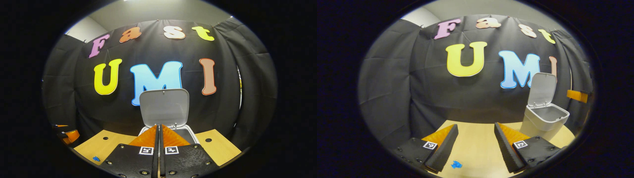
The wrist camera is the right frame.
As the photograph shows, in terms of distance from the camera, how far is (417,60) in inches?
25.37

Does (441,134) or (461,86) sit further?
(461,86)

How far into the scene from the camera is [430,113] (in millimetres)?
736

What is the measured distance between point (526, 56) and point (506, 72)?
10.73 inches

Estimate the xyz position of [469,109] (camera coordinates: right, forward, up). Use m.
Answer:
(-0.057, 0.661, -0.170)

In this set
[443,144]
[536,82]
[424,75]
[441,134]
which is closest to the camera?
[443,144]

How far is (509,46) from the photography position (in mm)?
519

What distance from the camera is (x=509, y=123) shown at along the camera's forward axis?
635 mm

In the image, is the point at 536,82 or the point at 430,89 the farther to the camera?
the point at 430,89

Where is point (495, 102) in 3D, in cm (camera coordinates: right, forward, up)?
(16.1, 62.3, -10.0)

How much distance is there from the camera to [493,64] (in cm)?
57.1

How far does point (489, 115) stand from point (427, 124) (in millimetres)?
753

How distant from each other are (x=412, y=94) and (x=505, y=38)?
1.162 meters

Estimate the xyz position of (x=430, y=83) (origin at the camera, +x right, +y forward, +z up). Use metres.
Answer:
(-0.433, 0.663, 0.081)

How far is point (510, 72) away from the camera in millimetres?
542

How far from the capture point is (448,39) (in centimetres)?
58.8

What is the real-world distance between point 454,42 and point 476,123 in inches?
34.53

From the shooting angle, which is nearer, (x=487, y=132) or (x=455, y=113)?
(x=487, y=132)

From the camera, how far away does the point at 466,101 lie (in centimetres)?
65.0

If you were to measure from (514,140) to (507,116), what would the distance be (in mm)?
636

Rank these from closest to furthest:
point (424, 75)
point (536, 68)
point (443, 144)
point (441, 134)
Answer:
1. point (443, 144)
2. point (441, 134)
3. point (536, 68)
4. point (424, 75)

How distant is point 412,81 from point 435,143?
3.066ft

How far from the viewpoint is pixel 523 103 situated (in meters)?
0.567
